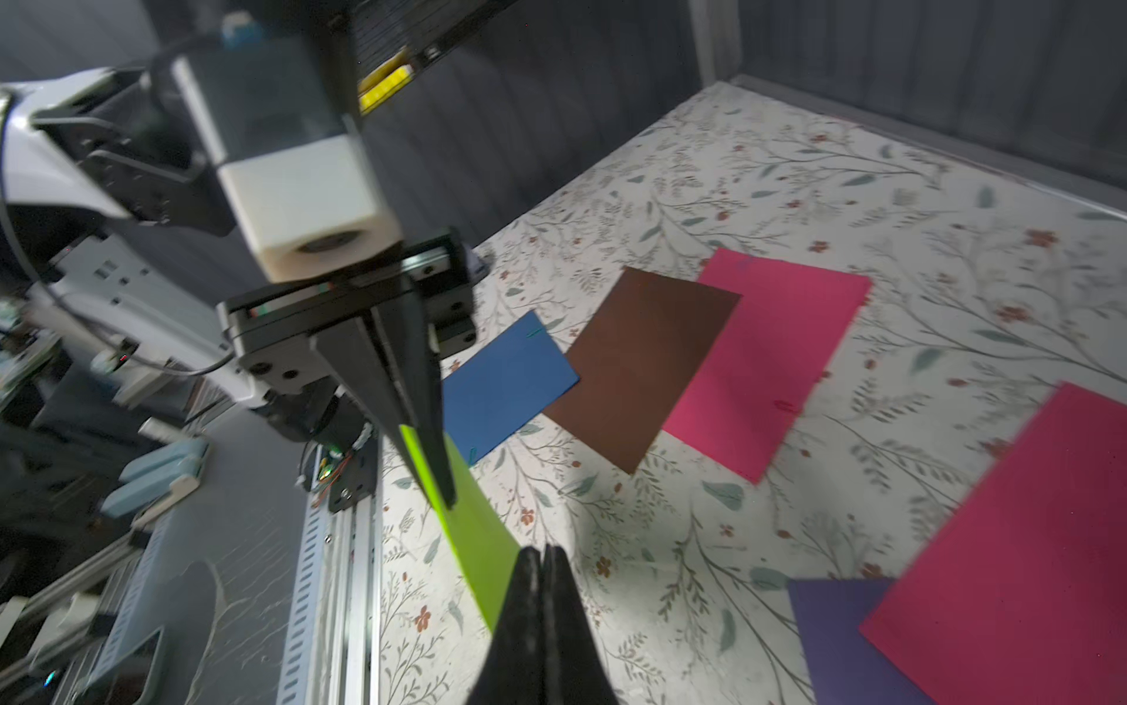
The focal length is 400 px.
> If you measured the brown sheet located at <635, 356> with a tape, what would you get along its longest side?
20.7 cm
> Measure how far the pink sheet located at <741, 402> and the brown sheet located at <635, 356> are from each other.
11.6 cm
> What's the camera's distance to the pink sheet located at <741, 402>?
34.9 cm
